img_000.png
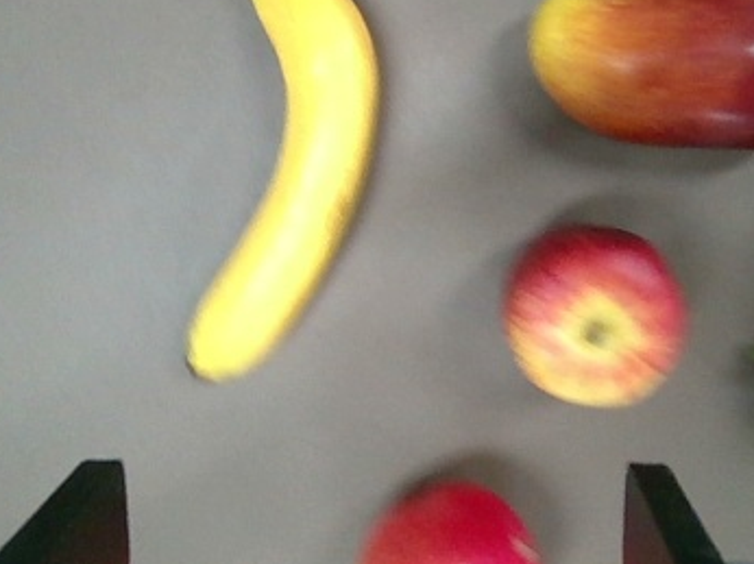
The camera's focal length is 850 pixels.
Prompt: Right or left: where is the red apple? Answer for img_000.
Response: Right

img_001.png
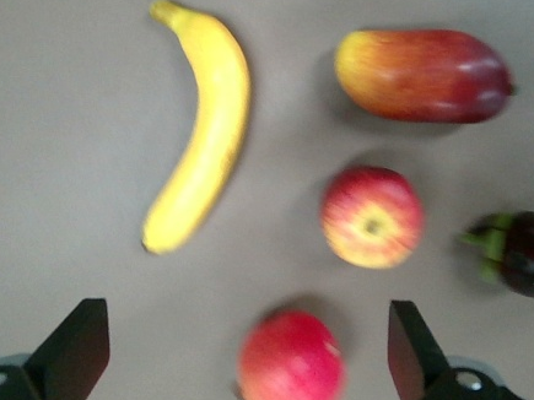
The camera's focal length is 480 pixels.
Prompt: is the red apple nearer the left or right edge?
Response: Right

